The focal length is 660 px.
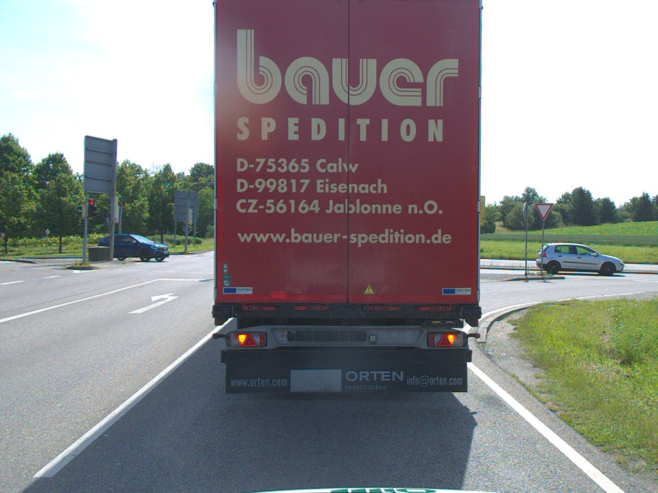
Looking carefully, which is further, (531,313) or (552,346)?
(531,313)

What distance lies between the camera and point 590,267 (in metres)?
32.3

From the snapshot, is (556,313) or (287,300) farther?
(556,313)

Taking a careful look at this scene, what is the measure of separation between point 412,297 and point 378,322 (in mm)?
2234

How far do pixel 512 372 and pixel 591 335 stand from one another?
18.3ft

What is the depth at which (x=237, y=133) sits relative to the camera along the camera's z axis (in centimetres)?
627

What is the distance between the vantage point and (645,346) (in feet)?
38.1

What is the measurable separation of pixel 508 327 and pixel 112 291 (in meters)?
11.1

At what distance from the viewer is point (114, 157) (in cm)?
3619

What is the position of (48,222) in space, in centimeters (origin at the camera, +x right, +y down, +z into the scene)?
(-3020, -253, 7246)

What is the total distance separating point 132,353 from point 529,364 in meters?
5.35

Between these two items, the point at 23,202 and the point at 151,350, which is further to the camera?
the point at 23,202

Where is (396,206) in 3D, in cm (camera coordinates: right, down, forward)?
(66, -37, 641)

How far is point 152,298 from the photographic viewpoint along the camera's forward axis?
55.6 feet

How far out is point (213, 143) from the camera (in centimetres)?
630

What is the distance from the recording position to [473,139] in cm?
617

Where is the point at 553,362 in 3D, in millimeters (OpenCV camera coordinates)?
(2928, 1444, 8570)

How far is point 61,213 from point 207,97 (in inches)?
2821

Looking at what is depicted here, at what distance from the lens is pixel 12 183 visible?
7521 cm

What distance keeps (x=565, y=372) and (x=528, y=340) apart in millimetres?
2734

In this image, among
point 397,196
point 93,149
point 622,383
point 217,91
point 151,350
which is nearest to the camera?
point 217,91

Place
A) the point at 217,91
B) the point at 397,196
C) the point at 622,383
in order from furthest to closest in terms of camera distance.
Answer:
the point at 622,383 → the point at 397,196 → the point at 217,91

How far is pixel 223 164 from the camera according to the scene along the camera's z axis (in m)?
6.24
